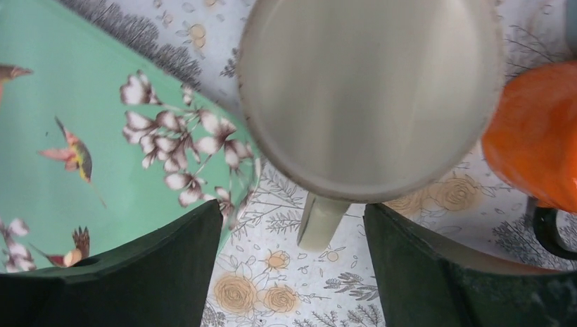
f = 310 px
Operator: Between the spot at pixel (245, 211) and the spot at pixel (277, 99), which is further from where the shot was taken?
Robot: The spot at pixel (245, 211)
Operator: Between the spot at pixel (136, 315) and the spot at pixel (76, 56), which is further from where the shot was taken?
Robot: The spot at pixel (76, 56)
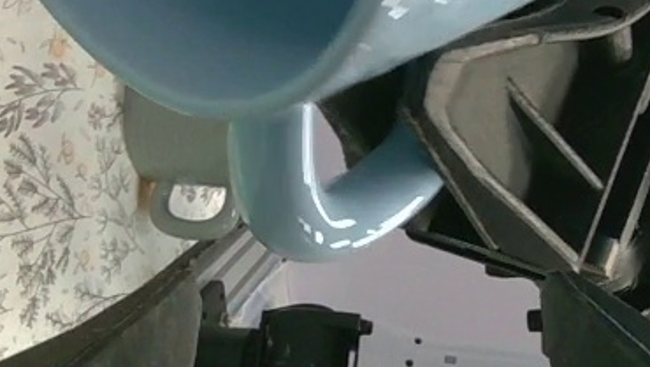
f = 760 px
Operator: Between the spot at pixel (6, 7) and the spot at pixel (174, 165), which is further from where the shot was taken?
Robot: The spot at pixel (174, 165)
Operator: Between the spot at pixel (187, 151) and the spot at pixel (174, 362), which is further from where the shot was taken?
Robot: The spot at pixel (187, 151)
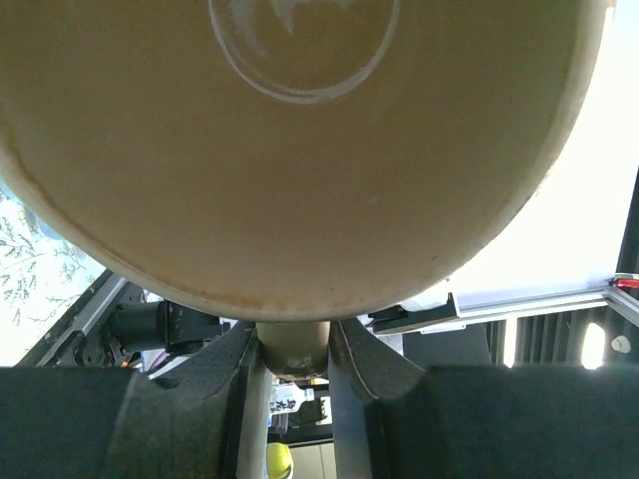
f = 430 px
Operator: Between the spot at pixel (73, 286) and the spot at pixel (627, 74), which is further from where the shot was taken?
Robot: The spot at pixel (627, 74)
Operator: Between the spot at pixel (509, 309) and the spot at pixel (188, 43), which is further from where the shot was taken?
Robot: The spot at pixel (509, 309)
